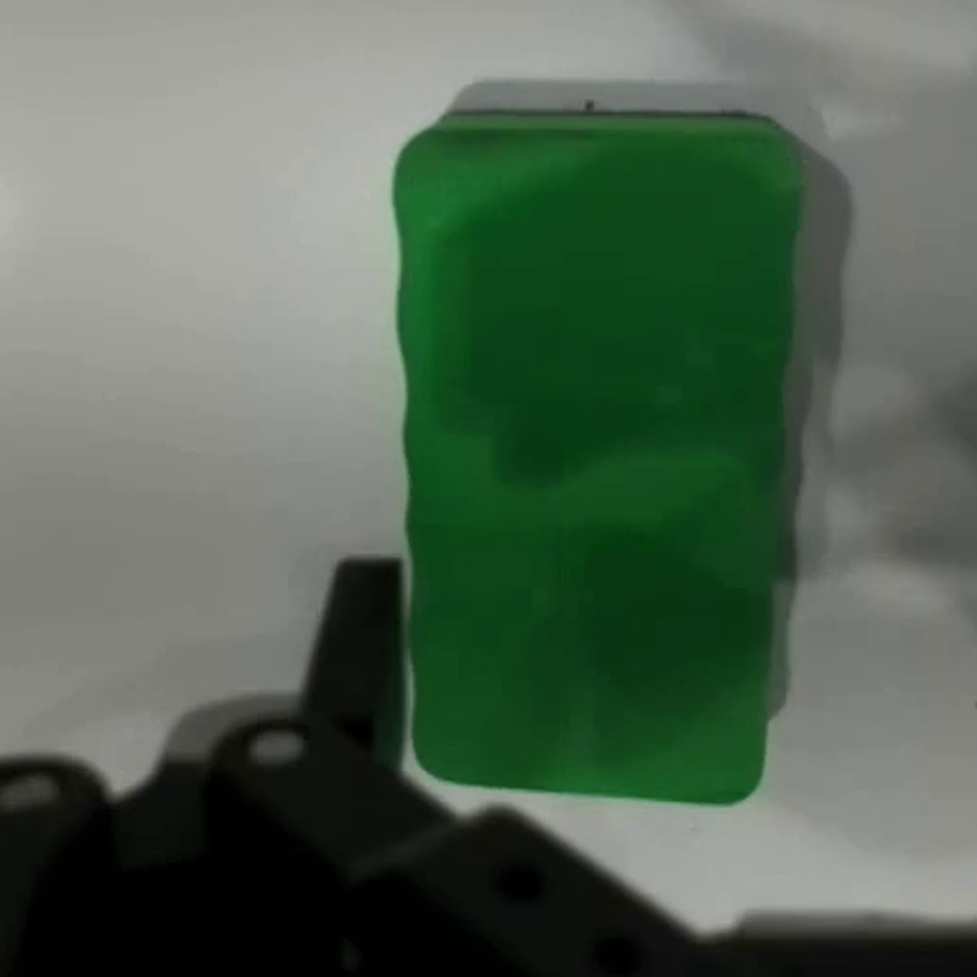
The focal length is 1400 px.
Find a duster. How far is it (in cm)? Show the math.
Pixel: (598, 470)
Opposite edges: (407, 454), (788, 459)
Size in the image = sqrt((788 - 407)^2 + (459 - 454)^2) = 381 px
Actual size: about 5.5 cm
Distance from the camera = focal length * actual size / size in the image = 1400 * 5.5 / 381 = 20.2 cm
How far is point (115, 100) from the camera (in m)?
0.208
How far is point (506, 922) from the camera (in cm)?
8.7
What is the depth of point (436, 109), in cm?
20.1
